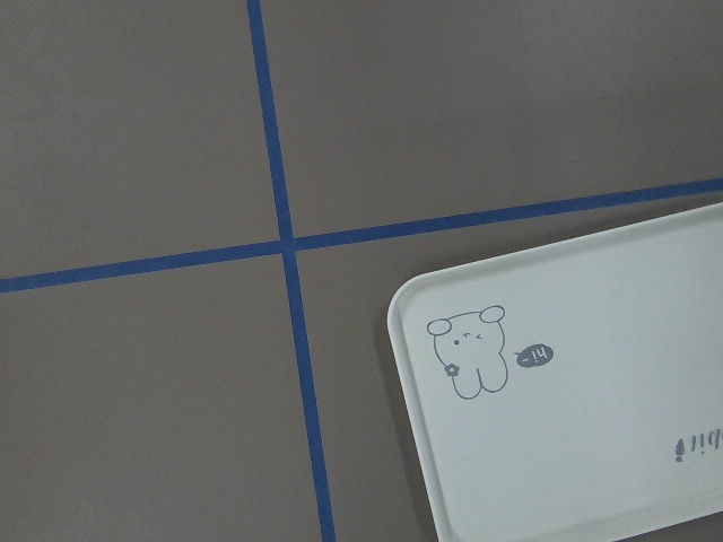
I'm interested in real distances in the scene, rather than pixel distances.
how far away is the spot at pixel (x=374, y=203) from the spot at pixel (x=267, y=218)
Roughly 8.1 cm

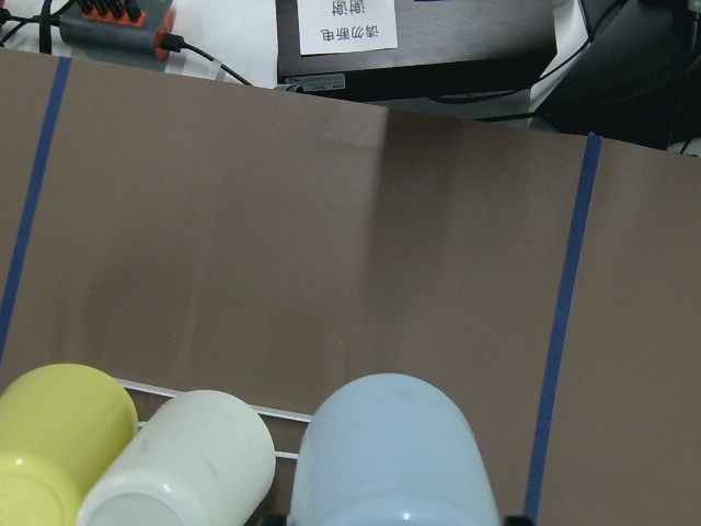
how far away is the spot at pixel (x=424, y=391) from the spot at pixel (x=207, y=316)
Roughly 22.3 cm

